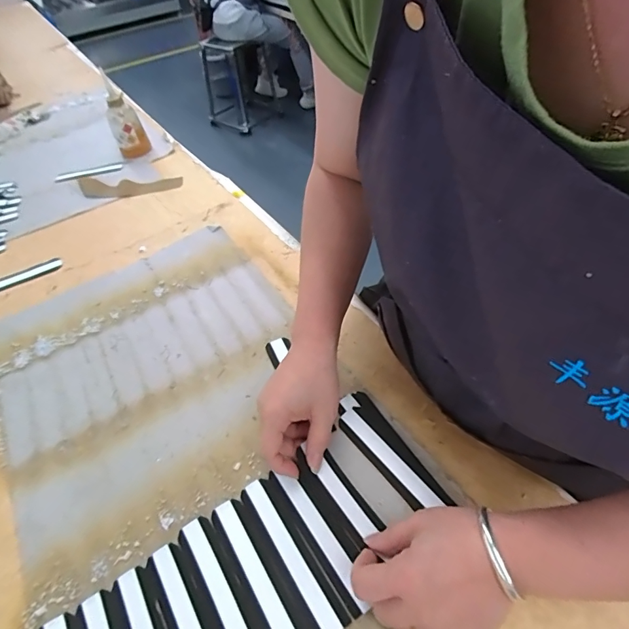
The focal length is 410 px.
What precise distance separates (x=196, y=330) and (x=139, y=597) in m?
0.291

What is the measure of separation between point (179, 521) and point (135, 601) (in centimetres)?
6.7

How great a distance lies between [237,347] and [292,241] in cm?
20.5

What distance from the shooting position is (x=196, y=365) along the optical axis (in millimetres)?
500

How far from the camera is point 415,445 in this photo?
0.415 m

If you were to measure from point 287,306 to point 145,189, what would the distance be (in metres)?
0.428

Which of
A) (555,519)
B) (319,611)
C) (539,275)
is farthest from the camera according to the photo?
(319,611)

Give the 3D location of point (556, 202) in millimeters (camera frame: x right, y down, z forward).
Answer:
(90, -42, 157)

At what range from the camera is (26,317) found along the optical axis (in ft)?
1.837

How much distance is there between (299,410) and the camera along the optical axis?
14.68 inches

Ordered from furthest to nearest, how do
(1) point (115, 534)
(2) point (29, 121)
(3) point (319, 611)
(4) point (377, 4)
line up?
1. (2) point (29, 121)
2. (1) point (115, 534)
3. (3) point (319, 611)
4. (4) point (377, 4)

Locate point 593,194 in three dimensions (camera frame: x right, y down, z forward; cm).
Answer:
(9.5, -4.1, 14.4)

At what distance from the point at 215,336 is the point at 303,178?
2.269m

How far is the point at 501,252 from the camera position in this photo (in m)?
0.193

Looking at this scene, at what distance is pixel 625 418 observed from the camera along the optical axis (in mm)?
185

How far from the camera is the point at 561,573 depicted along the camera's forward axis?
255mm

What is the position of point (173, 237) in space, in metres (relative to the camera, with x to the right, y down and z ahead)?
(-0.234, -0.127, 0.671)

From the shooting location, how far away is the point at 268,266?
60.2 cm

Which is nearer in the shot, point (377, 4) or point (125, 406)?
point (377, 4)

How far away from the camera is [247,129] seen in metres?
2.413

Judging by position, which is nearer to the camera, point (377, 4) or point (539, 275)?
point (539, 275)

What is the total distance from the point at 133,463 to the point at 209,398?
0.100 metres

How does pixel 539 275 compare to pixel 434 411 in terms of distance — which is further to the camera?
pixel 434 411
